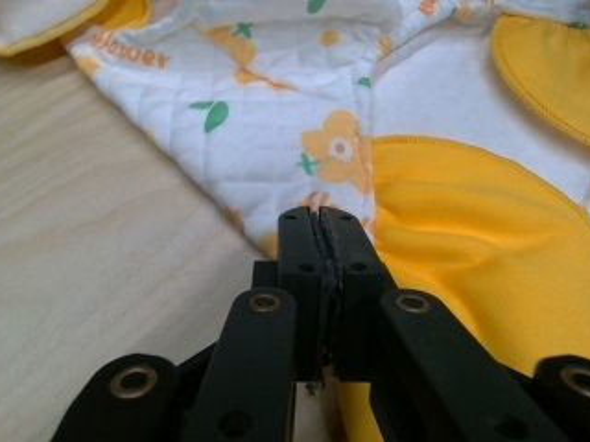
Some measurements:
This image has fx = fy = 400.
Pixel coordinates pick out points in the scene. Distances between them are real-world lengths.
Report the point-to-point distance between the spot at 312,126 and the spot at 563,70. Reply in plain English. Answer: About 10.8 cm, straight-line.
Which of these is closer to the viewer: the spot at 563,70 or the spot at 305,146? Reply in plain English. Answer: The spot at 305,146.
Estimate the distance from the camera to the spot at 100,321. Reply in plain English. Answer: About 11.0 cm.
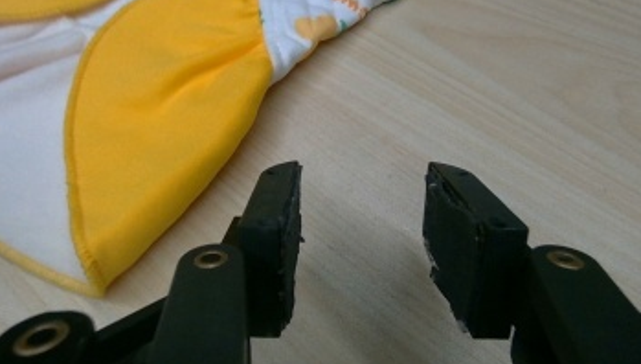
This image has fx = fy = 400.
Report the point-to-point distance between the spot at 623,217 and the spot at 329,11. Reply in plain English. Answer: About 12.8 cm, straight-line.
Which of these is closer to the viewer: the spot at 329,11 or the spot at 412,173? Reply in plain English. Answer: The spot at 412,173.
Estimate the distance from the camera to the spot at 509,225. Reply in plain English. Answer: About 6.4 cm.
